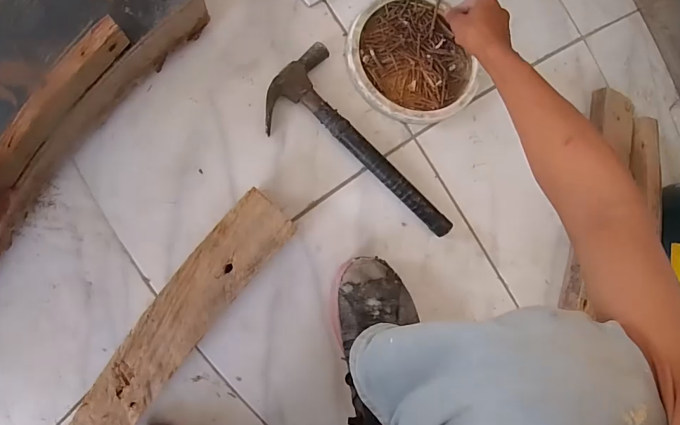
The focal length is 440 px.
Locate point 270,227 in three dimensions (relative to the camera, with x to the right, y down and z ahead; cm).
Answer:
(-8.0, 1.6, 49.5)

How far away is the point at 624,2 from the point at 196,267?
90.3 centimetres

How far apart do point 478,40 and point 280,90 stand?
0.804 feet

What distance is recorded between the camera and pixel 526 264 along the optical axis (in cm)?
61.9

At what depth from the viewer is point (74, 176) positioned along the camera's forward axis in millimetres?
503

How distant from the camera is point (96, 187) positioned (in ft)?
1.67

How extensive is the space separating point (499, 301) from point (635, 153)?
1.174 feet

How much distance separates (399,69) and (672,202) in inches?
20.95

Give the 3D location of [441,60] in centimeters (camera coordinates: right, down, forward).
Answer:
(13.6, -22.0, 58.6)

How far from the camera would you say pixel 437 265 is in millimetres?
594

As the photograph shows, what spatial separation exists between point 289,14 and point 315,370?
0.48 m

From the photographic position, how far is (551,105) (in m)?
0.37

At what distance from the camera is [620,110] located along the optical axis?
62.2cm

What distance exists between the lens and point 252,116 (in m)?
0.55

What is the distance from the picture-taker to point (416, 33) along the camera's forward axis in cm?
57.8

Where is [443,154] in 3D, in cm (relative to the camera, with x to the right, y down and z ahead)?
(14.3, -8.3, 59.9)

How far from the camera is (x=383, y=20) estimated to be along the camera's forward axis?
569 millimetres
